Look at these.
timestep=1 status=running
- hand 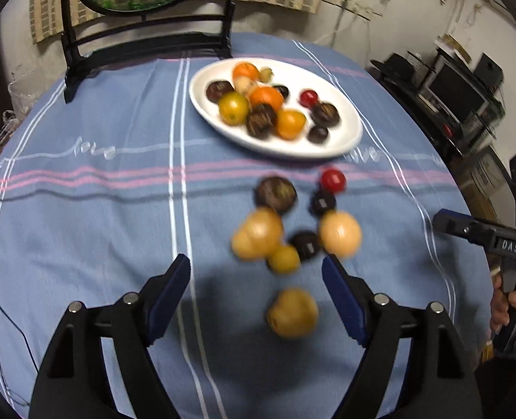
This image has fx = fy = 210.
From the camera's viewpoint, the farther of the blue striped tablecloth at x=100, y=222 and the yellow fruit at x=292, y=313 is the blue striped tablecloth.
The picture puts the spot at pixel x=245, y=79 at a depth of 25.8 cm.
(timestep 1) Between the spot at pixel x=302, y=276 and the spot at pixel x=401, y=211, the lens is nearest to the spot at pixel x=302, y=276.
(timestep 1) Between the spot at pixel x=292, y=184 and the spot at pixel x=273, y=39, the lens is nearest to the spot at pixel x=292, y=184.
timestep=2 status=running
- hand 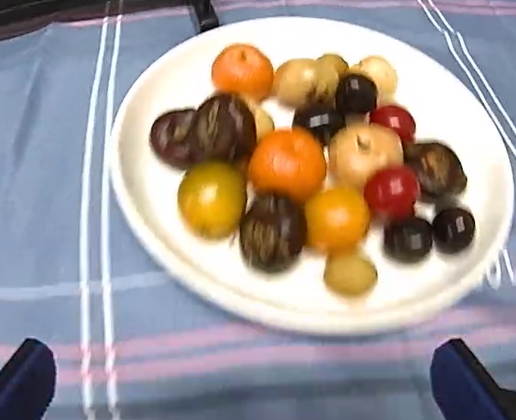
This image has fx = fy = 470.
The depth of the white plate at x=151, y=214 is 25.4 cm.
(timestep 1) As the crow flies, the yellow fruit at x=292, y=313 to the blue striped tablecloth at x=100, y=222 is 18.7 cm.
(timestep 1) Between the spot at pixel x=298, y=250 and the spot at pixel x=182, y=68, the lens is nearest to the spot at pixel x=298, y=250.
